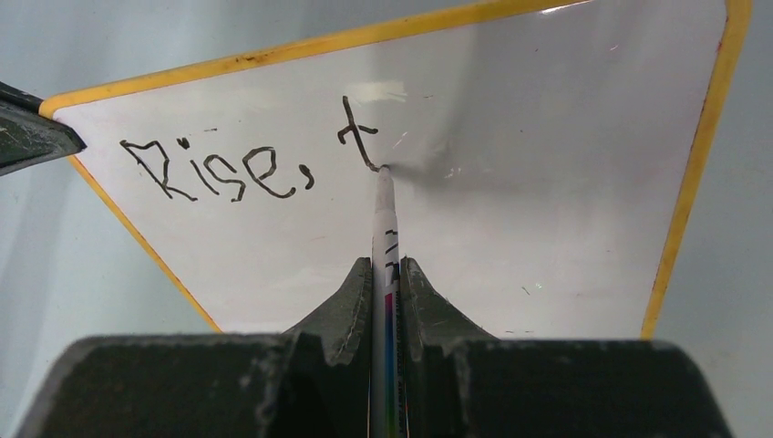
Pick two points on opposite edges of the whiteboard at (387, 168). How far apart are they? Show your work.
Real span: about 29.2 cm
Edges: (78, 168), (689, 168)
Apparent span = 689 - 78 = 611 px
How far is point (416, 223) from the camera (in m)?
0.194
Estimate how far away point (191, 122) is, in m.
0.180
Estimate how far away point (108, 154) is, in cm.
20.3
